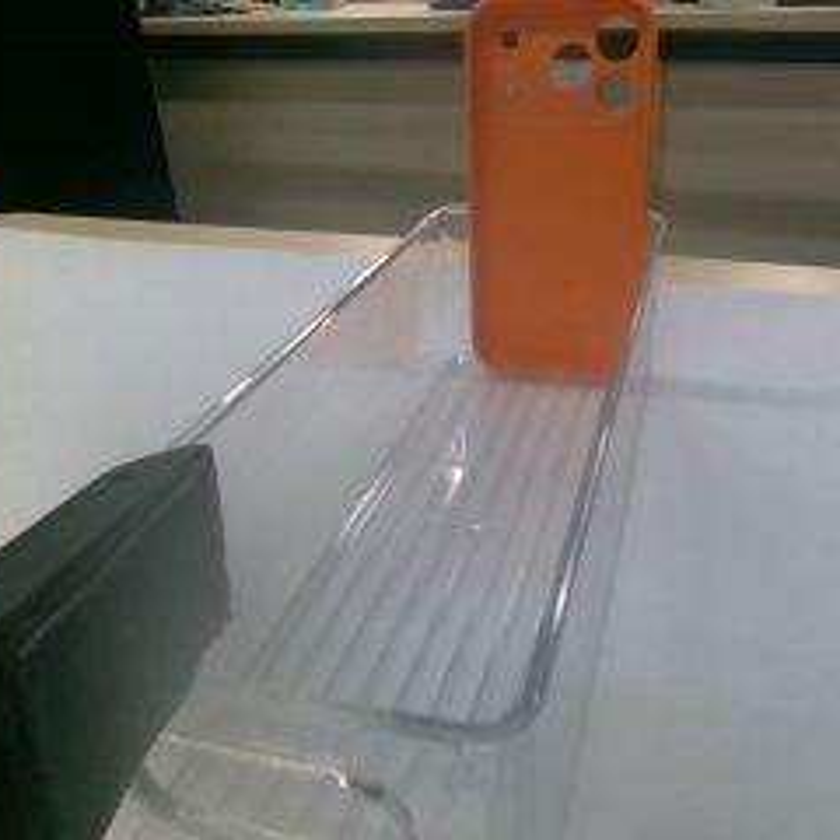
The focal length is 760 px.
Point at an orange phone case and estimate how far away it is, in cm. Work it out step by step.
Pixel: (561, 71)
Edge pixels: (470, 189), (649, 189)
Apparent size = 649 - 470 = 179 px
True size ~ 7.4 cm
Depth = focal length * true size / apparent size = 760 * 7.4 / 179 = 31.4 cm
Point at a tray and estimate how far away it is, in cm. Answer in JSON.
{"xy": [425, 474], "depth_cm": 28.8}
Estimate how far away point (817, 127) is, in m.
1.398
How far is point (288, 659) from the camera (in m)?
0.214
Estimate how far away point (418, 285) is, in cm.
30.9
